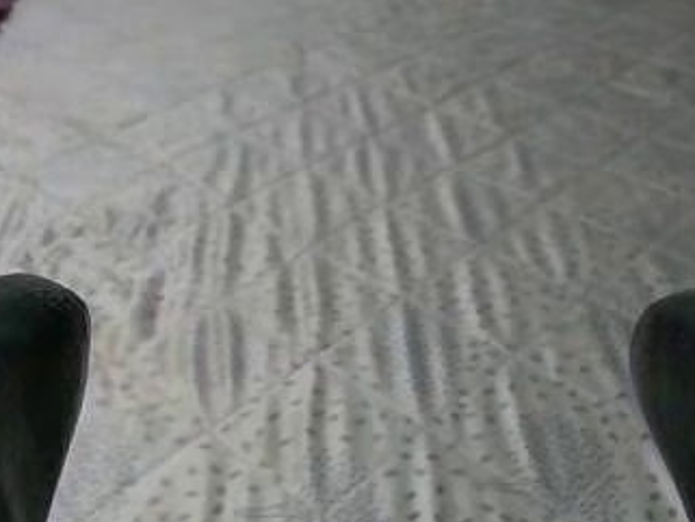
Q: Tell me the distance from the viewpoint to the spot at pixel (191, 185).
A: Somewhere near 78.6 centimeters.
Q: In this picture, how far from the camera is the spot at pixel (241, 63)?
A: It's about 98.4 centimeters away.
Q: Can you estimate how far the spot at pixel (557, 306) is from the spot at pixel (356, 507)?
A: They're about 24.1 centimeters apart.
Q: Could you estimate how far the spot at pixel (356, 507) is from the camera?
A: Roughly 51.2 centimeters.
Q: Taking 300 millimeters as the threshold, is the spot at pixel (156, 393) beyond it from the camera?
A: yes
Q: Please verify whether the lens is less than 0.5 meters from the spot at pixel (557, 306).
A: no
